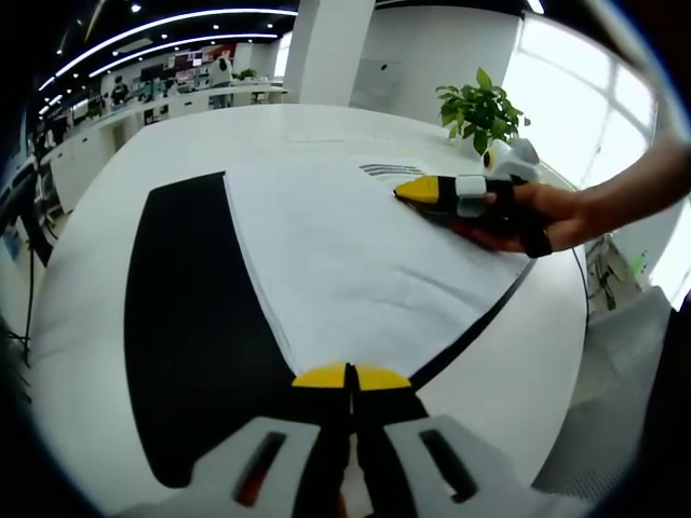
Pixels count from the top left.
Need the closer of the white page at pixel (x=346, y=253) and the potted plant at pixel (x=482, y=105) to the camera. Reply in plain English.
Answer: Should be the white page.
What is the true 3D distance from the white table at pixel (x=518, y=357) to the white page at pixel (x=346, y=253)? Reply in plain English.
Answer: Straight line: 0.182 m.
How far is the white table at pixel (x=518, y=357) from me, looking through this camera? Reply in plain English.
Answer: It's 0.144 m away.
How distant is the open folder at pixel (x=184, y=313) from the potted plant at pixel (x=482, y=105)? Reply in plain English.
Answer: That's roughly 0.995 m.
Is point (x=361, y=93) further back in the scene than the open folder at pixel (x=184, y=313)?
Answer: Yes.
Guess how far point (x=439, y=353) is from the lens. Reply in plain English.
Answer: Looks like 0.140 m.
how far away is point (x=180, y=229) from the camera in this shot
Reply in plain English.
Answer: 0.173 m or so.
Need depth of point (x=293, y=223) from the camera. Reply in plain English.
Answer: Somewhere near 0.203 m.
